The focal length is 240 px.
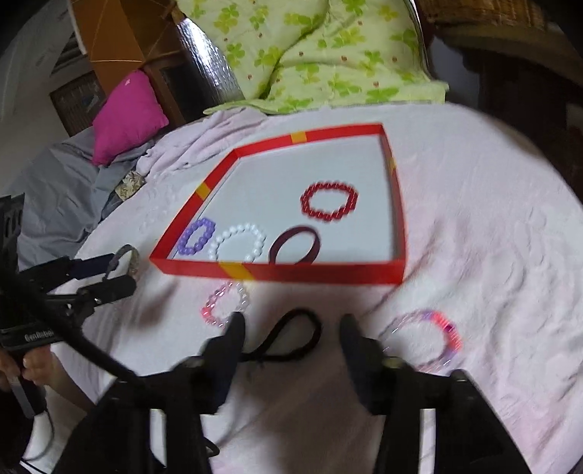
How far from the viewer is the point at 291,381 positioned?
0.137m

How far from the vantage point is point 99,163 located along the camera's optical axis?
68.4 cm

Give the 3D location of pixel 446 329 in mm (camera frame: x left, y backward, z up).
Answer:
(-107, -127, -61)

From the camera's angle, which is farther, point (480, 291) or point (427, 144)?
point (427, 144)

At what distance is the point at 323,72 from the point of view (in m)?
0.645

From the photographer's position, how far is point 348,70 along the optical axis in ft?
2.002

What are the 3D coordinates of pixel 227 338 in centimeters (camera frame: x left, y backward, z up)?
(2.7, -9.0, -4.2)

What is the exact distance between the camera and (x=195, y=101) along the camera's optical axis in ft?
3.105

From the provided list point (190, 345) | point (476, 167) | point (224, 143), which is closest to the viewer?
point (190, 345)

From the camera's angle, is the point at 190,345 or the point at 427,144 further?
the point at 427,144

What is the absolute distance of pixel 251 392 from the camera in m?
0.138

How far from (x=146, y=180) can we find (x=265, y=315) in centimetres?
75.0

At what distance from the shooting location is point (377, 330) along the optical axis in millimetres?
144

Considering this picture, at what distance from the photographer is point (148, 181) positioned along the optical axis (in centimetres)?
68.2

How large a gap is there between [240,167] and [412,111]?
1.307 ft

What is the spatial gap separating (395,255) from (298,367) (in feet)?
0.384

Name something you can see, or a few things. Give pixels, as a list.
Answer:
- pink-purple bracelet (452, 332)
- pink bead bracelet (209, 311)
- black hair tie (301, 312)

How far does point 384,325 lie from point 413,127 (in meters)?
0.377
